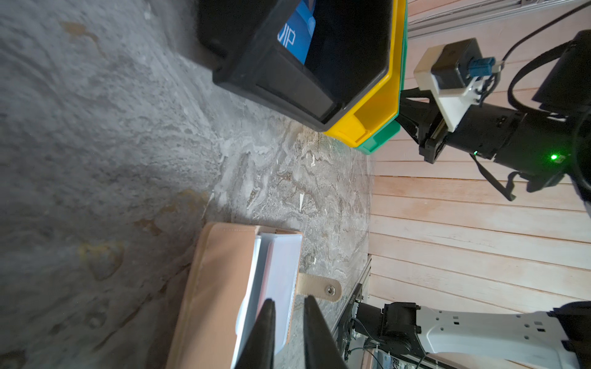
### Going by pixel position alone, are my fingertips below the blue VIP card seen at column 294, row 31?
Yes.

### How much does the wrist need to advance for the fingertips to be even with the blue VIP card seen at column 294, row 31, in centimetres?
Roughly 12.0 cm ahead of the tips.

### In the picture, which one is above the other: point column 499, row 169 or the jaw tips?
Point column 499, row 169 appears above the jaw tips in the picture.

